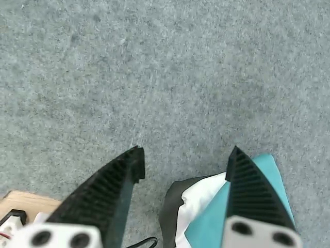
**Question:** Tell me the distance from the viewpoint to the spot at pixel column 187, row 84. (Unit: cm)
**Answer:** 30 centimeters

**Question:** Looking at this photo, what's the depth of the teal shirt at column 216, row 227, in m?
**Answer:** 0.26 meters

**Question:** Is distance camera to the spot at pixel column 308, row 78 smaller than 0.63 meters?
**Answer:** Yep

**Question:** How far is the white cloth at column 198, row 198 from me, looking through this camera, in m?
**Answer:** 0.28 meters

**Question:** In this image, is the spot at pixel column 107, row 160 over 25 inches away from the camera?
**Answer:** Nope

